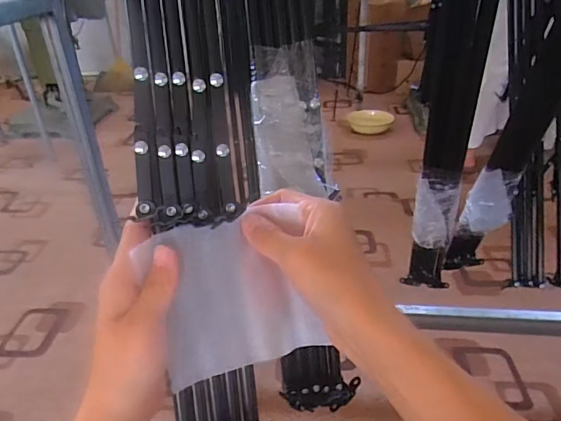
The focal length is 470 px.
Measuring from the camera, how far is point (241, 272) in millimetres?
300

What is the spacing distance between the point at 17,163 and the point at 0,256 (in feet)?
3.10

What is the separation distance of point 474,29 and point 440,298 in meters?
1.06

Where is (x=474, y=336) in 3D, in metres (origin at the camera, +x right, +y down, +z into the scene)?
(0.526, 0.341, 1.270)

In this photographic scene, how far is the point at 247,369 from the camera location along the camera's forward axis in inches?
12.31

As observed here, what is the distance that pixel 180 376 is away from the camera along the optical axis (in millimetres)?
291

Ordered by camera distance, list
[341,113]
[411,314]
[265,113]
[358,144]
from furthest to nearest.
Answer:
1. [341,113]
2. [358,144]
3. [411,314]
4. [265,113]

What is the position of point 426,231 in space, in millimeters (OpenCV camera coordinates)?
(202, 29, 647)

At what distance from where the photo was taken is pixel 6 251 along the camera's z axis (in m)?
1.73

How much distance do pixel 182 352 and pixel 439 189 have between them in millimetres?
417

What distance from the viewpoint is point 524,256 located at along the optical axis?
2.471 feet

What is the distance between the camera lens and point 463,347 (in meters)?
1.22

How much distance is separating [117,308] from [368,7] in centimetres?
245.8

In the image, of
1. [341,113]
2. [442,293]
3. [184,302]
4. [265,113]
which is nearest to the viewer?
[184,302]

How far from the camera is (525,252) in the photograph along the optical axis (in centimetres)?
75.4

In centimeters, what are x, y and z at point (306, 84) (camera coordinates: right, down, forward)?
(2.0, -9.7, 35.8)

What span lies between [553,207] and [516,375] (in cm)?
58.3

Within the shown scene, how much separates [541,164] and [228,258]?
0.63 m

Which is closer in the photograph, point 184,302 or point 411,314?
point 184,302

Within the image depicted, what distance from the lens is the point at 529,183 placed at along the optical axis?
0.73m

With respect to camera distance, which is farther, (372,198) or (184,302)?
(372,198)

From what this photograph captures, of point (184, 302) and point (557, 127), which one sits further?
point (557, 127)

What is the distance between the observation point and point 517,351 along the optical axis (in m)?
1.18
